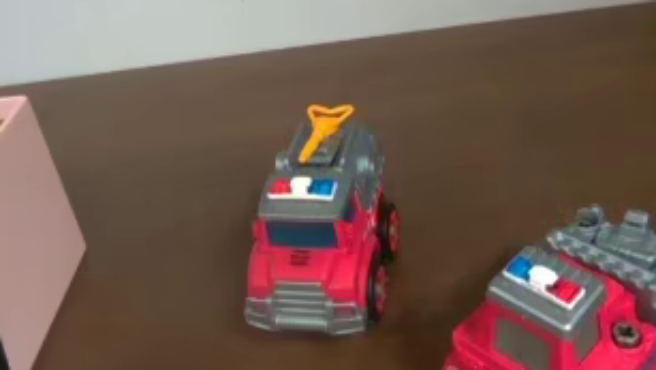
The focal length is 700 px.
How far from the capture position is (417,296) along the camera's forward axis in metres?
0.348

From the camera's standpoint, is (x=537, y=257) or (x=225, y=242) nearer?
(x=537, y=257)

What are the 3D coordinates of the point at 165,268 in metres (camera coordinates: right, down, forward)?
(-0.089, 0.045, 0.393)

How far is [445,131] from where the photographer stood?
46.8 cm

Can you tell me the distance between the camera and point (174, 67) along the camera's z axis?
2.054 ft

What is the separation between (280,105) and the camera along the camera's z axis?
1.756 feet

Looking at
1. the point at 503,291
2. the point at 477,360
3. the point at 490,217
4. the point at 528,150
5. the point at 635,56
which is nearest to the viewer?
the point at 503,291

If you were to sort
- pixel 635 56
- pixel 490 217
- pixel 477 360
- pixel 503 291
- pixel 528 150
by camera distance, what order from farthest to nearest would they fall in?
1. pixel 635 56
2. pixel 528 150
3. pixel 490 217
4. pixel 477 360
5. pixel 503 291

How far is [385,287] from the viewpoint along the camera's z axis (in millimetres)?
349

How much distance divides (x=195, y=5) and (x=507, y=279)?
1.502 feet

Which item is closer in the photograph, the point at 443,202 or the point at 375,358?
the point at 375,358

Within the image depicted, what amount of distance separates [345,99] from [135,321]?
0.786 ft

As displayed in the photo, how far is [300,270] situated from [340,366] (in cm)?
4.7

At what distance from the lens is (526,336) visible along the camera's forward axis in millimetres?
233

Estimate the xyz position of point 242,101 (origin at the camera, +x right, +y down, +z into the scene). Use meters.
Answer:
(-0.067, -0.067, 0.547)

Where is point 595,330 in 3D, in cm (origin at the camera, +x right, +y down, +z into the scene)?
(8.9, 4.8, 23.4)

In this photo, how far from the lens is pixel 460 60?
55.7 centimetres

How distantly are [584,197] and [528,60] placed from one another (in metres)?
0.182

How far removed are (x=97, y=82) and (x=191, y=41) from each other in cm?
9.1

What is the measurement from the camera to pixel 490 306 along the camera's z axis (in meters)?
0.238

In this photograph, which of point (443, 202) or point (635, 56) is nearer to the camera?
point (443, 202)

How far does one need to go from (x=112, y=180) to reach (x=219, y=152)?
7.4 centimetres

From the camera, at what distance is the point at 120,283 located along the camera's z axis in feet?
1.274
